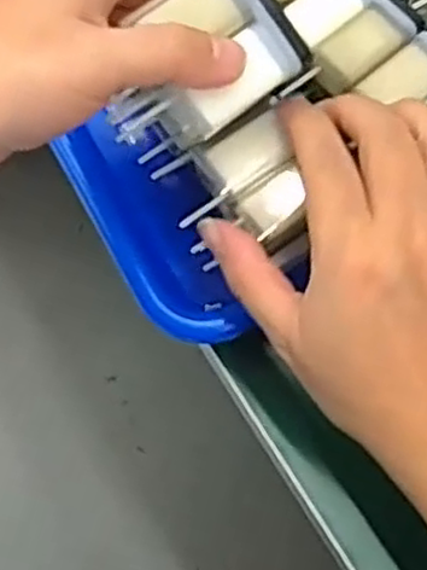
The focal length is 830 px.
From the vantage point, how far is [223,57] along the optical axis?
26.7 cm

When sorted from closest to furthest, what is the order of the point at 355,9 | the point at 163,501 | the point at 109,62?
the point at 109,62
the point at 355,9
the point at 163,501

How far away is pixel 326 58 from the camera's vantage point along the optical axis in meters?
0.339

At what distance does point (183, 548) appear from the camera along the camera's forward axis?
1047 mm

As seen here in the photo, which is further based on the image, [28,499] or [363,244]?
[28,499]

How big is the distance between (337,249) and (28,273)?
0.914m

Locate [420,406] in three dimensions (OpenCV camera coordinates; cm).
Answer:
(6.7, 3.9, 27.2)

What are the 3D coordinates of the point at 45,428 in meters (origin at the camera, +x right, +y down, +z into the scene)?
(-0.219, 0.184, 1.123)

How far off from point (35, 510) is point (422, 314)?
3.038ft

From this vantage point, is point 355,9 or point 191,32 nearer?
point 191,32

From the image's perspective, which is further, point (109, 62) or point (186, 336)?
point (186, 336)

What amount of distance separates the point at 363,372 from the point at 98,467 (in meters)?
0.874

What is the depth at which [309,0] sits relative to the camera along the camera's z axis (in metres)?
0.348

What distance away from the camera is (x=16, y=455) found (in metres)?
1.121

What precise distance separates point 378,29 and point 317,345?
144 mm

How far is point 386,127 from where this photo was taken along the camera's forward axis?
28.1 cm

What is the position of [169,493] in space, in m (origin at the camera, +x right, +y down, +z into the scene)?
(-0.054, 0.258, 1.073)

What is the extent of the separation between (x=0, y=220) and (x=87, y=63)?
92.1 cm

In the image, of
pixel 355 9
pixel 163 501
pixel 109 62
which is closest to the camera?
pixel 109 62

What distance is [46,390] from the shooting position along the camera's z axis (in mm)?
1132

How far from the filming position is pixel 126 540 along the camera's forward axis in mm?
1074

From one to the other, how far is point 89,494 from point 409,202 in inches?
35.65

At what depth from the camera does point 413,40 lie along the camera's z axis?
0.336 meters
